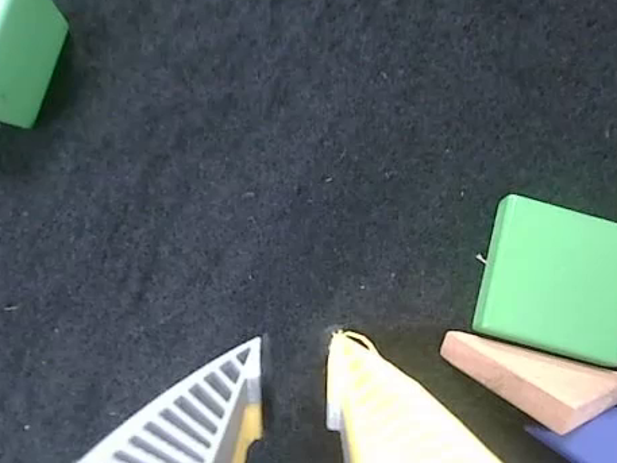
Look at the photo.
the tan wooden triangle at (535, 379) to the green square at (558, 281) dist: 0.024 m
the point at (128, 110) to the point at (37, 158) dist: 0.025 m
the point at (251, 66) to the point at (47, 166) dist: 0.056 m
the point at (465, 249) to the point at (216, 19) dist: 0.086 m
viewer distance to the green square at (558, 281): 0.145 m
